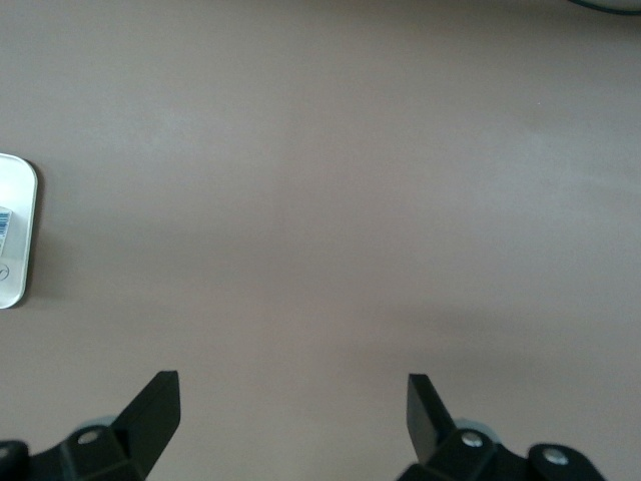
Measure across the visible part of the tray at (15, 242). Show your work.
Real size ≈ 20.5 cm
Edges: (19, 157), (19, 302)
Size in the image = 302 - 157 = 145 px
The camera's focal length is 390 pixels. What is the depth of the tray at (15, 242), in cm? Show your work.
Distance from the camera = focal length · real size / size in the image = 390 · 20.5 / 145 = 55.1 cm
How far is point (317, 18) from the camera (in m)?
0.541
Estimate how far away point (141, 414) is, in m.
0.119
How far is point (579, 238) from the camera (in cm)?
58.0
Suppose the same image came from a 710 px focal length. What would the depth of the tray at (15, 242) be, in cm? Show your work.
Distance from the camera = focal length · real size / size in the image = 710 · 20.5 / 145 = 100.4 cm
